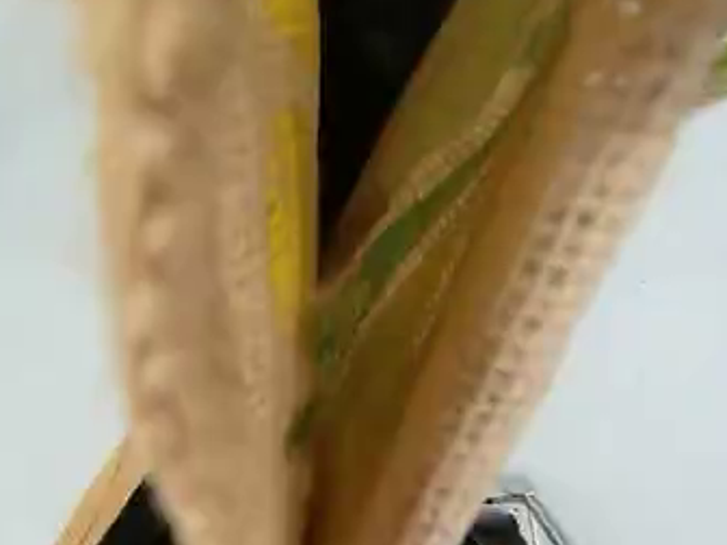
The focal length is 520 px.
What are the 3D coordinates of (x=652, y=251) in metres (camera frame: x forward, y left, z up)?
(0.972, -0.490, 0.036)

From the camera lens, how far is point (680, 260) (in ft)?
3.20

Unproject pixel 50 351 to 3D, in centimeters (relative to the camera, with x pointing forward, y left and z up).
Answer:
(94.5, 61.5, -15.7)

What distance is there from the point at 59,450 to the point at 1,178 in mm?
553

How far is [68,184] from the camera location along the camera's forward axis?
92.4cm

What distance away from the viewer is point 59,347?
94.5 centimetres

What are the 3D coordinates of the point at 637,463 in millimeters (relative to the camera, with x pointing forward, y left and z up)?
(999, -478, -340)

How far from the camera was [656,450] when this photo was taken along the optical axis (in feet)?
3.28

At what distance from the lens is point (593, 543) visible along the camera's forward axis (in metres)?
1.00

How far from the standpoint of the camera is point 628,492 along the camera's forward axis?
3.288 feet

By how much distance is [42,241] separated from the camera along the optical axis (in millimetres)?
929

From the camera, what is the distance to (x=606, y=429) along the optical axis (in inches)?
39.09

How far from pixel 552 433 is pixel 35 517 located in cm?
101.8

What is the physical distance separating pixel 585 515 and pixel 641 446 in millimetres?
160

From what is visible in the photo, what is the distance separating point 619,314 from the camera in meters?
0.98
